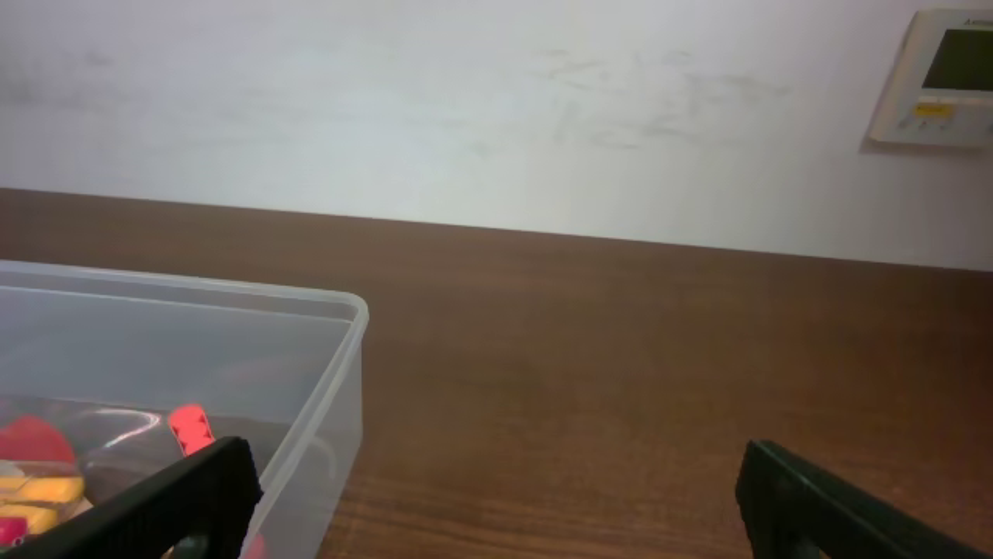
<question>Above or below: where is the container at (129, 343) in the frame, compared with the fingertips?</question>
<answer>Above</answer>
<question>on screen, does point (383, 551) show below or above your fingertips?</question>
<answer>Below</answer>
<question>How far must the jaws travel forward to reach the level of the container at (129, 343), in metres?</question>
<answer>About 0.19 metres</answer>
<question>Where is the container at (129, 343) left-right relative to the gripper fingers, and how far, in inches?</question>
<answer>Left by 9 inches</answer>
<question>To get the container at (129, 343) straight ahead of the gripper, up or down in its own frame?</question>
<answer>Down</answer>
